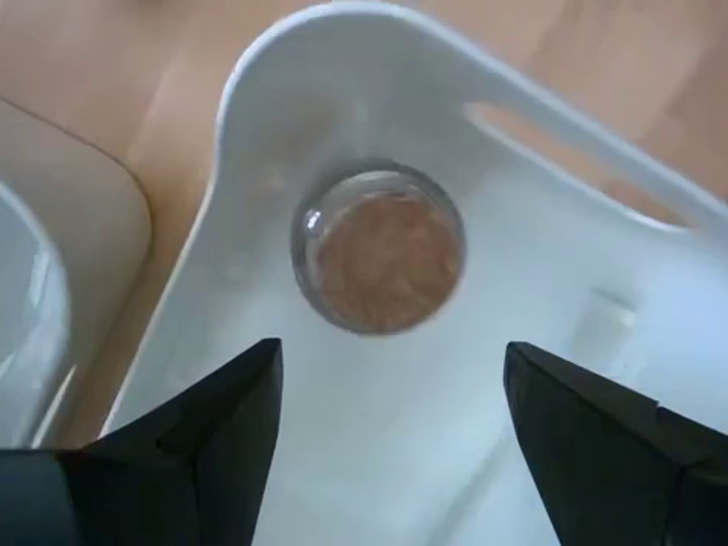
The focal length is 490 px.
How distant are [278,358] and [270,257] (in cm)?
7.2

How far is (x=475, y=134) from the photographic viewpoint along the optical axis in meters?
0.161

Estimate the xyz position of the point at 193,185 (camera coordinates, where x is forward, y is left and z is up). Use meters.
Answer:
(0.159, 0.056, 0.029)

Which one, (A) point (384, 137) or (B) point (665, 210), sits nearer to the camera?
(A) point (384, 137)

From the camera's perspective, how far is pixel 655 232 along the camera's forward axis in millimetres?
177

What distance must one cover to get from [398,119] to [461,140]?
2.2cm

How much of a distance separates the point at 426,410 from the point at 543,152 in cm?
10.2

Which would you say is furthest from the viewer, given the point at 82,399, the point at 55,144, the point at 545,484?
the point at 82,399

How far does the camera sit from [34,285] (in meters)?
0.156

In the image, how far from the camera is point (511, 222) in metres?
0.172

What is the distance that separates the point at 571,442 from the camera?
0.266ft

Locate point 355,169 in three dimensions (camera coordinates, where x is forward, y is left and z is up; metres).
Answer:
(0.159, 0.003, 0.033)

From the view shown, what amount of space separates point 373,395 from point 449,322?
0.128 ft

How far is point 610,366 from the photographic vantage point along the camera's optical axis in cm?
18.7

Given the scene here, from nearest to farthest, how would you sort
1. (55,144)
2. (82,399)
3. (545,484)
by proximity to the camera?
(545,484), (55,144), (82,399)

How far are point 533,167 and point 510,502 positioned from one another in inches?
5.03

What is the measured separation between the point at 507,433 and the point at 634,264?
0.078 m

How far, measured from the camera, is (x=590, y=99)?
0.553 feet

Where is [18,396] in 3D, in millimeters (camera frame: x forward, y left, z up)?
(164, 121, -43)

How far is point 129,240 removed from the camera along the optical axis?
5.77 inches

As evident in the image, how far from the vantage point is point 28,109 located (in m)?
0.145

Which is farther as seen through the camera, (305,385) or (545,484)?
(305,385)
